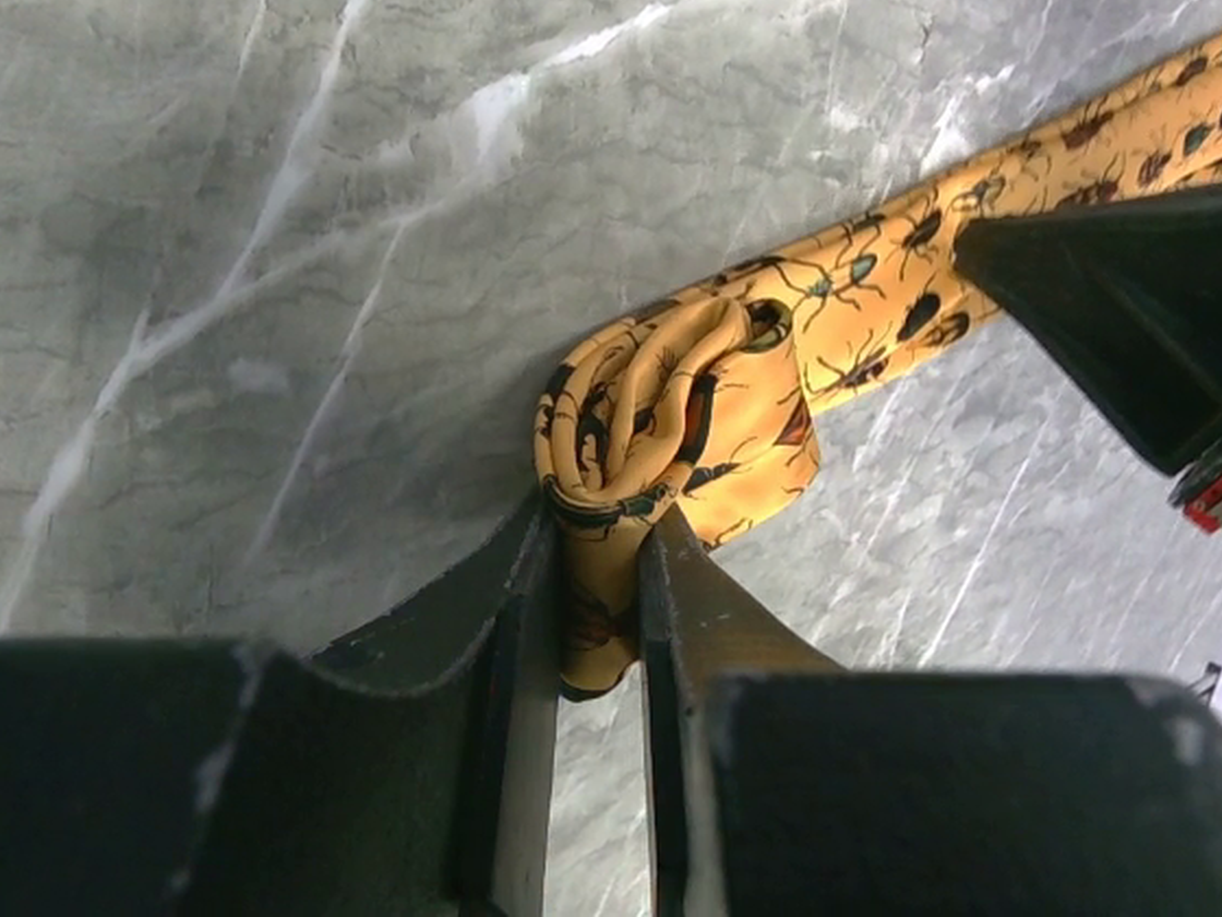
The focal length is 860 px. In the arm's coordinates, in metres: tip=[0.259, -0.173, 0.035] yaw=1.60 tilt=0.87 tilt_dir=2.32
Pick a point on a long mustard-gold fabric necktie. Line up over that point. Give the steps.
Long mustard-gold fabric necktie: at (684, 405)
Going straight down, the gripper lands at: (524, 454)
Error right in the image ≈ 0.009 m
Error up in the image ≈ 0.019 m
Image right, in the arm's axes = (cos(yaw), sin(yaw)) = (cos(1.60), sin(1.60)) = (-0.029, 1.000)
Image up, in the arm's axes = (-sin(yaw), cos(yaw)) = (-1.000, -0.029)
Move = error right × image right + error up × image up = 0.009 × (-0.029, 1.000) + 0.019 × (-1.000, -0.029) = (-0.019, 0.008) m
Target = tip + move = (0.259, -0.173) + (-0.019, 0.008) = (0.240, -0.165) m
Length of the move = √((-0.019)² + 0.008²) = 0.021 m
Already lined up (within 0.02 m)? 0.021 ≥ 0.02, so no
